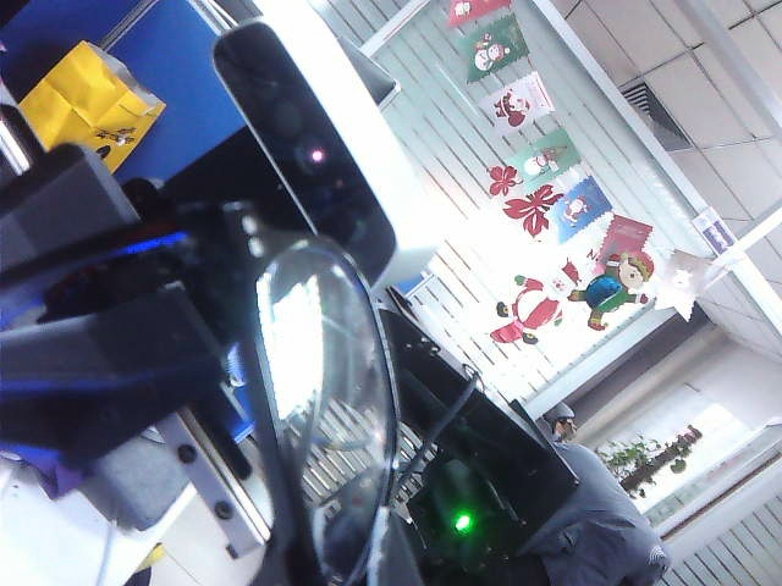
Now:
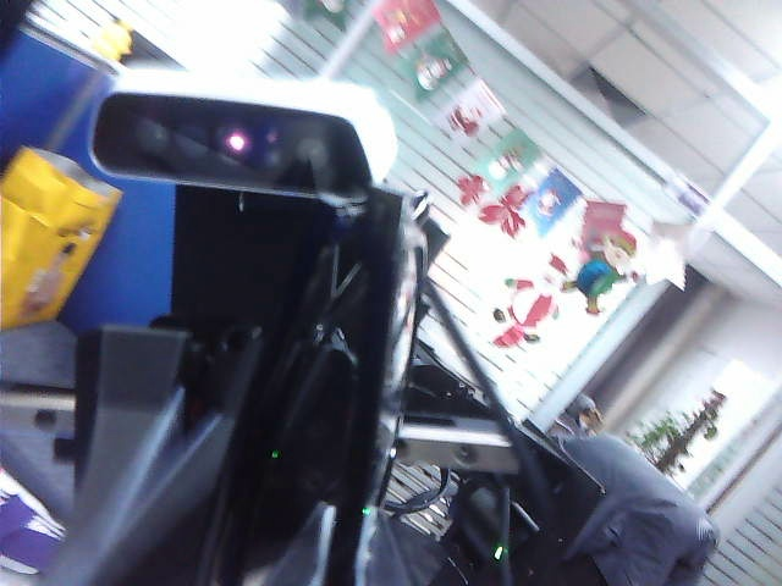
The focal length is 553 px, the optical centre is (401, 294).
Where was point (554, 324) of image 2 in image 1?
[554, 329]
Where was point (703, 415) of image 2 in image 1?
[674, 447]
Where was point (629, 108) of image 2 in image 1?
[674, 132]
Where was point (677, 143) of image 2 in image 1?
[712, 177]
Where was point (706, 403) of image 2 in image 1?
[680, 436]
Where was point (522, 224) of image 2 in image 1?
[545, 224]
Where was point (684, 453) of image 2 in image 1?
[648, 479]
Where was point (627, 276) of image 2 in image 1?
[636, 297]
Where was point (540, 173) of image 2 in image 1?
[574, 178]
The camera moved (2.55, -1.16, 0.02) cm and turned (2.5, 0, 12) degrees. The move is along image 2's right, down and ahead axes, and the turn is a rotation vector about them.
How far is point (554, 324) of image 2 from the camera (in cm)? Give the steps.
In image 1: (554, 329)
Lens distortion: small
With the camera's turn undone = (554, 329) rotated by (-2.5, 0, -12) degrees = (561, 320)
Shift in x = 561 - 554 = 7 px, too small to triangulate
Depth by eye: about 210.2 cm
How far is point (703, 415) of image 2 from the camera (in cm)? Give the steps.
In image 1: (674, 447)
Lens distortion: small
With the camera's turn undone = (674, 447) rotated by (-2.5, 0, -12) degrees = (706, 412)
Shift in x = 706 - 703 = 3 px, too small to triangulate
Depth by eye: about 348.3 cm
